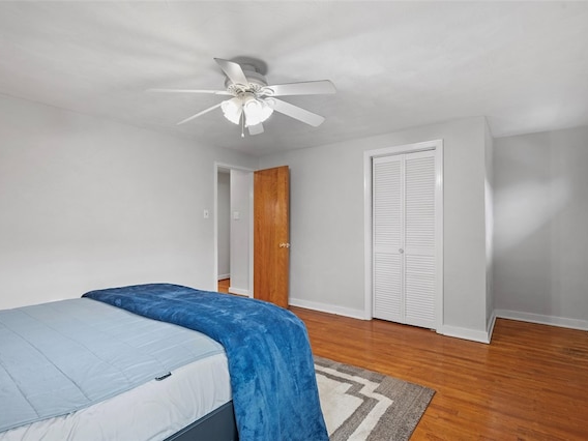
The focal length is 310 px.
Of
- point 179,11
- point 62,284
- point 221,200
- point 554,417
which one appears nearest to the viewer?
point 179,11

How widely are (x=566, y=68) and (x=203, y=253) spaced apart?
4.17 m

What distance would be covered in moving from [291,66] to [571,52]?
1.92m

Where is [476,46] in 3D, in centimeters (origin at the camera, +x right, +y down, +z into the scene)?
(119, -114, 204)

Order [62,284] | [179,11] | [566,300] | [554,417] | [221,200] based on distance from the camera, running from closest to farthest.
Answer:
[179,11], [554,417], [62,284], [566,300], [221,200]

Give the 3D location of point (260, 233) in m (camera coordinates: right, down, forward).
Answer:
(-0.55, 0.21, 4.96)

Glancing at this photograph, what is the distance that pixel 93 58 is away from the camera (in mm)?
2140

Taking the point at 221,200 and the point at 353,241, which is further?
the point at 221,200

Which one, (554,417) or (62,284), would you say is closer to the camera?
(554,417)

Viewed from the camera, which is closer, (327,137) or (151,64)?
(151,64)

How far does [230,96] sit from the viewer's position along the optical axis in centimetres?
271

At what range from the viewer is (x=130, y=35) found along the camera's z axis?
1.89 m

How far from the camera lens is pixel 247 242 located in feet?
18.3

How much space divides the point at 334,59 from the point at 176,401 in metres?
2.22

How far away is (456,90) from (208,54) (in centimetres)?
210

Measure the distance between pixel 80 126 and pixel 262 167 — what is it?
106 inches

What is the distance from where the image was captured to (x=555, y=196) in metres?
4.00

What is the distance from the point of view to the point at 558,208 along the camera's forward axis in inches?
157

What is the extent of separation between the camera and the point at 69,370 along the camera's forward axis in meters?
1.13

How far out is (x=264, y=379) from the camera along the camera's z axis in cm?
145

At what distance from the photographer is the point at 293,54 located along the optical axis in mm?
2098

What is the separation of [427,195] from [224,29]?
9.61 feet

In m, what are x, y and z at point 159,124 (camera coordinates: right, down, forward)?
(-1.58, -1.12, 3.57)
